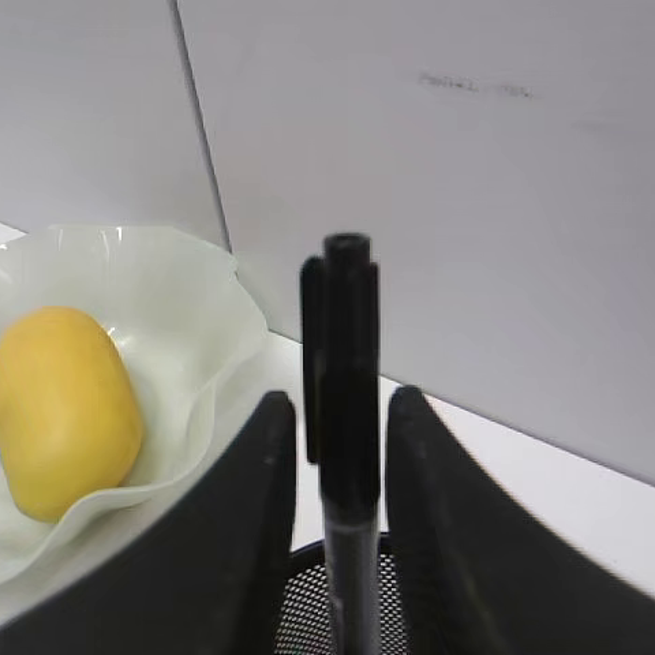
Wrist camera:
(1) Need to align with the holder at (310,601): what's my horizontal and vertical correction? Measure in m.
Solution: Correction is 0.010 m to the left and 0.094 m down.
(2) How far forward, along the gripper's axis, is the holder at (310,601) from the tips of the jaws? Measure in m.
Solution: I'd say 0.050 m.
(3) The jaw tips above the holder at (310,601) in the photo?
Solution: Yes.
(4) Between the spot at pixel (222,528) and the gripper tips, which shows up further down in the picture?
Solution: The spot at pixel (222,528) is further down in the picture.
